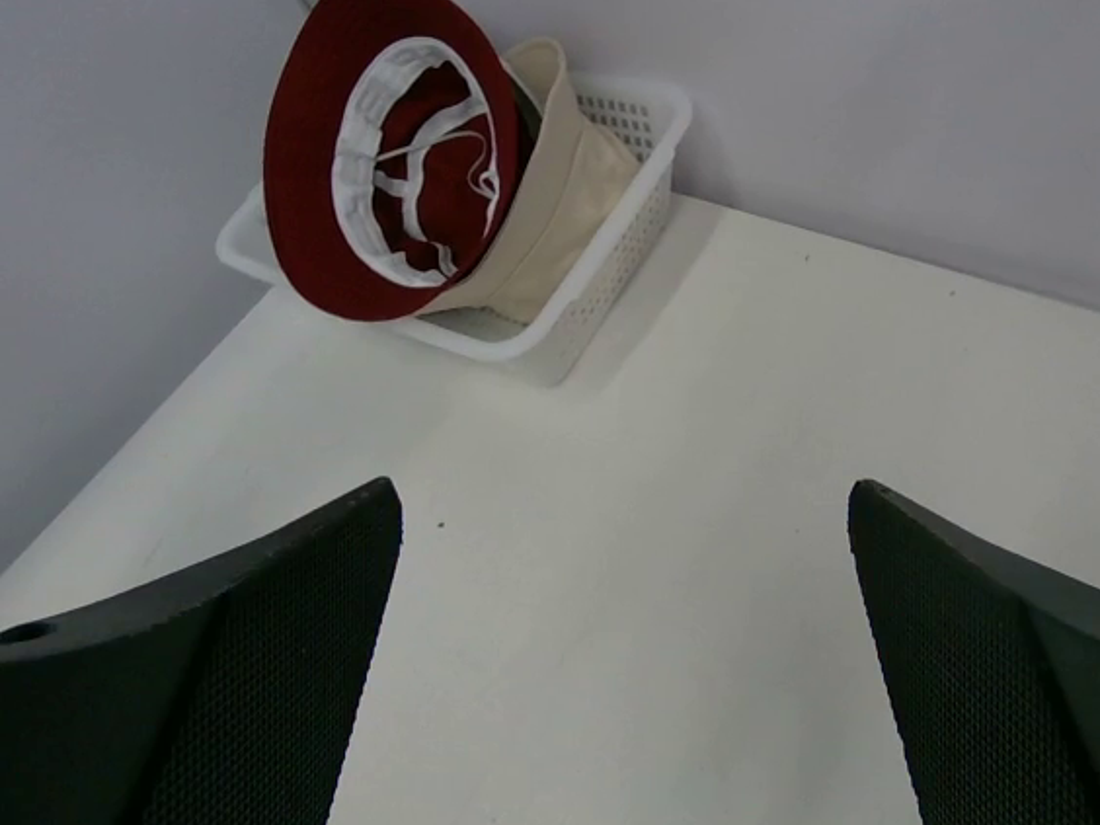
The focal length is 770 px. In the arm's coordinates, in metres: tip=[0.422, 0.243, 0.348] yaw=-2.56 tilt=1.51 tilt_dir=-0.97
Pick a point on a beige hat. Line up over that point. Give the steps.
Beige hat: at (556, 192)
Going straight down, the gripper lands at: (792, 775)
Offset right in the picture ≈ -0.108 m
Offset up in the picture ≈ 0.356 m
Picture right, in the arm's axes = (cos(yaw), sin(yaw)) = (cos(-2.56), sin(-2.56)) = (-0.836, -0.549)
Picture up, in the arm's axes = (-sin(yaw), cos(yaw)) = (0.549, -0.836)
Move = offset right · picture right + offset up · picture up = -0.108 · (-0.836, -0.549) + 0.356 · (0.549, -0.836) = (0.286, -0.238) m
Goal = tip + move = (0.422, 0.243) + (0.286, -0.238) = (0.708, 0.005) m
Length of the move = √(0.286² + (-0.238)²) = 0.372 m
Lined up already (within 0.02 m)? 0.372 ≥ 0.02, so no
